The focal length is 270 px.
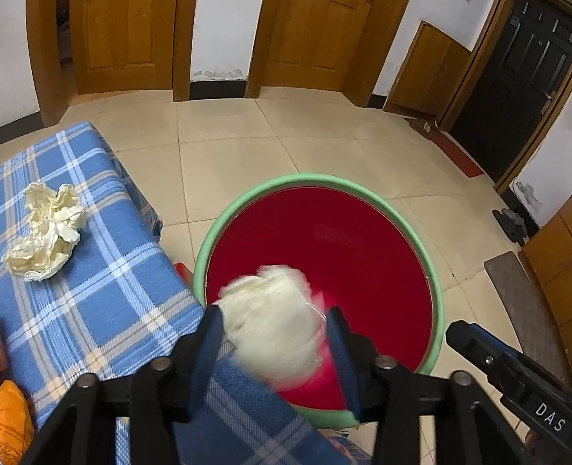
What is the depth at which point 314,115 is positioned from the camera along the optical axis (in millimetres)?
1603

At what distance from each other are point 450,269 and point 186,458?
1215 millimetres

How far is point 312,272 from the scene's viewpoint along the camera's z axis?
409 mm

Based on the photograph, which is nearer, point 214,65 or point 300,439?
point 300,439

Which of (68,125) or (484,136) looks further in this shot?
(484,136)

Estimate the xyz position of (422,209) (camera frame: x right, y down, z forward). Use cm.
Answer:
(69.6, -12.1, 124.0)

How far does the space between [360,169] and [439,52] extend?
1.501 metres

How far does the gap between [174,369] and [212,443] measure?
3.10 inches

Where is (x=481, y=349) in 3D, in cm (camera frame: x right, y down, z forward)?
(11.5, 6.6, 11.3)

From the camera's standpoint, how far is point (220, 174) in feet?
3.511

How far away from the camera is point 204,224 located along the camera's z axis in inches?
35.31

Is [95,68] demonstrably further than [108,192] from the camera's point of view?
Yes

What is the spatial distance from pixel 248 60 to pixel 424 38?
4.510 ft

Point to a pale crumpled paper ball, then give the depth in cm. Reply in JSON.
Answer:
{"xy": [272, 326], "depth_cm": 14.2}

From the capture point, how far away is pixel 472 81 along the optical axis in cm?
178.0

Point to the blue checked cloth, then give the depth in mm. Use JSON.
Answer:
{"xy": [106, 295], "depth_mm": 143}

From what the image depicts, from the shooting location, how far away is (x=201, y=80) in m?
1.360

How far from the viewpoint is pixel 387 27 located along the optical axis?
1388 mm

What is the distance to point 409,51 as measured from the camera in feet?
5.130
